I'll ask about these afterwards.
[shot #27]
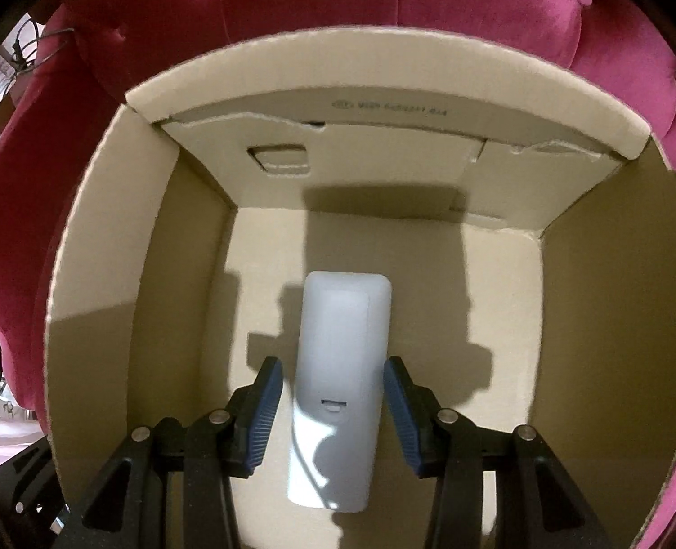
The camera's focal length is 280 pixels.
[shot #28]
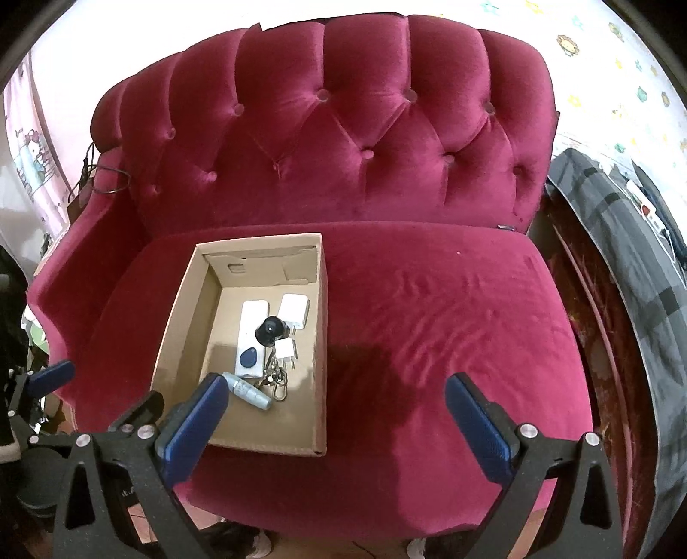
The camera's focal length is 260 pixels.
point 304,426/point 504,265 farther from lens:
Point 504,265
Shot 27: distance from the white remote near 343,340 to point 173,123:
130 mm
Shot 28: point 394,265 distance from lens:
486 mm
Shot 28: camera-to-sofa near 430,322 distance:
415 mm
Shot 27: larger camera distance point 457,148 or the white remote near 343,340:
The white remote near 343,340
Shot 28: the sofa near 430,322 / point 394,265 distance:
130 mm
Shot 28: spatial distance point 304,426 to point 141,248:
667 mm
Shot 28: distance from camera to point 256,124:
442 mm
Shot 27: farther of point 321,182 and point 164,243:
Point 321,182
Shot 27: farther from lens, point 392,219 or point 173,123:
Point 392,219
